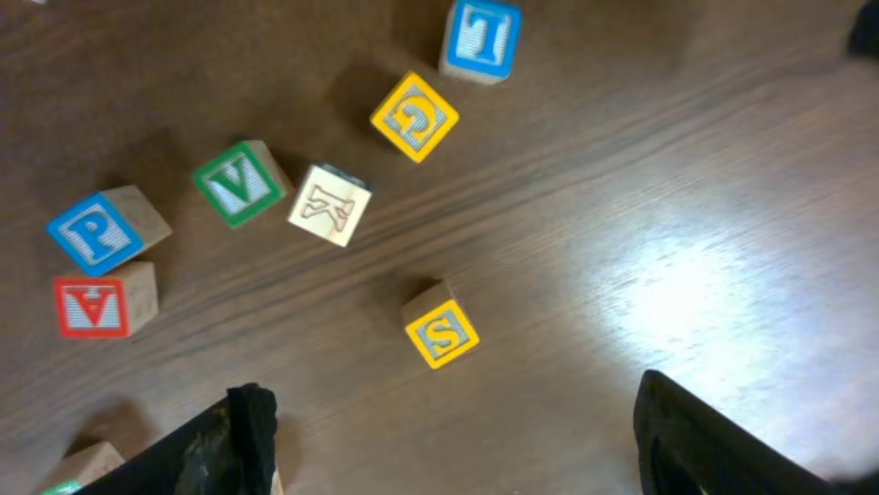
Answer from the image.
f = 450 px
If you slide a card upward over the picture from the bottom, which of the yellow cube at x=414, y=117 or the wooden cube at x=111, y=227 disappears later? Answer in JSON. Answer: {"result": "the yellow cube"}
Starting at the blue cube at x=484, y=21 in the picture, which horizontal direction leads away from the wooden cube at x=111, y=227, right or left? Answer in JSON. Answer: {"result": "right"}
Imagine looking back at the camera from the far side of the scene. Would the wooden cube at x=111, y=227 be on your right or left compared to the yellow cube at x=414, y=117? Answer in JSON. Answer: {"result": "right"}
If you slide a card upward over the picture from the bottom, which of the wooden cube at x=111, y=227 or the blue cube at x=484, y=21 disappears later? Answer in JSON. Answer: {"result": "the blue cube"}
